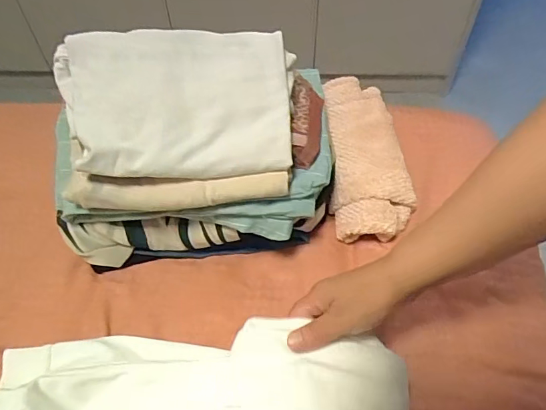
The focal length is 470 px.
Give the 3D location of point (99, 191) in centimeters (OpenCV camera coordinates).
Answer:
(-18.1, -1.4, 48.8)

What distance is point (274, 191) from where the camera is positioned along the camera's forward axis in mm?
498

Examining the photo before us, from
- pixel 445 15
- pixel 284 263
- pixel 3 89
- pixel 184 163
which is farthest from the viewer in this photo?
pixel 3 89

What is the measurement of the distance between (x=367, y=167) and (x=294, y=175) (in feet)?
0.418

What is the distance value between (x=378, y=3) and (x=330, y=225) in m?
0.846

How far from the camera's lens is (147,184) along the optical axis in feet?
1.589

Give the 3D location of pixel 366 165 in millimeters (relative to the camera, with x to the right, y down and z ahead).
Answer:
(119, -51, 598)

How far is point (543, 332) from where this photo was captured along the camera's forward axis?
0.525 metres

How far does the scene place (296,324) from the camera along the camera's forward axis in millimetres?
442

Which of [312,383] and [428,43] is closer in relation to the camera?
[312,383]

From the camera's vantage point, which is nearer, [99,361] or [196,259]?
[99,361]

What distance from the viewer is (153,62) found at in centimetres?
49.0

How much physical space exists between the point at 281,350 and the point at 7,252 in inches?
15.97

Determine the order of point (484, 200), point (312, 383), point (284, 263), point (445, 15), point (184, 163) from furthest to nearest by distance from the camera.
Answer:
point (445, 15), point (284, 263), point (184, 163), point (312, 383), point (484, 200)

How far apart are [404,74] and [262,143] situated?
122.0 centimetres

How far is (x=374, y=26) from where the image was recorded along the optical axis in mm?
1334

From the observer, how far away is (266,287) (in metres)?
0.574

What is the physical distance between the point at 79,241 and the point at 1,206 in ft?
0.620

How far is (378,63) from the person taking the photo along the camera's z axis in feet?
4.931

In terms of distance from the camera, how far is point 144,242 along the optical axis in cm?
56.9

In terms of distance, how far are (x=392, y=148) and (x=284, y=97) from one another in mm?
184

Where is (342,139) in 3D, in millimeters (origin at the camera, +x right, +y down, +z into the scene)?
(92, -86, 619)

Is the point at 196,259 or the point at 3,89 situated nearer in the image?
the point at 196,259
